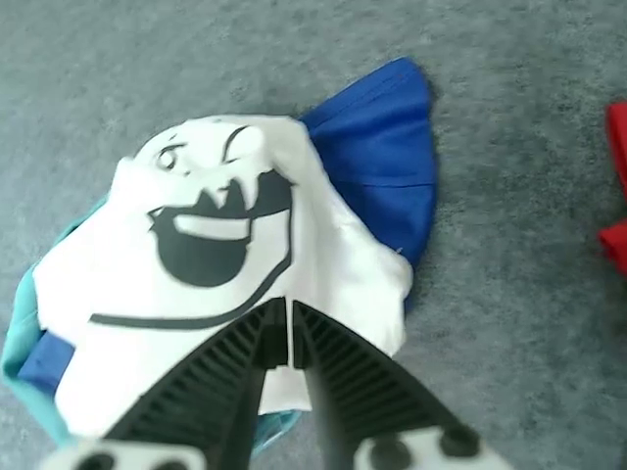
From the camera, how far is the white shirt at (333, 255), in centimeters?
23

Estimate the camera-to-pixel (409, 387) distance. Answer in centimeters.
9

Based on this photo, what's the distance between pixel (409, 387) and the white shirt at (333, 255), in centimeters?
13

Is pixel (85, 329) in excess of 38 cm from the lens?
nope

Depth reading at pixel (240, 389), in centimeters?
9

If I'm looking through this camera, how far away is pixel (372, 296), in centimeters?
21

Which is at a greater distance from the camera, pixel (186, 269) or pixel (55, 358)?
pixel (55, 358)

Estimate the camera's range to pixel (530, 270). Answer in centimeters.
25

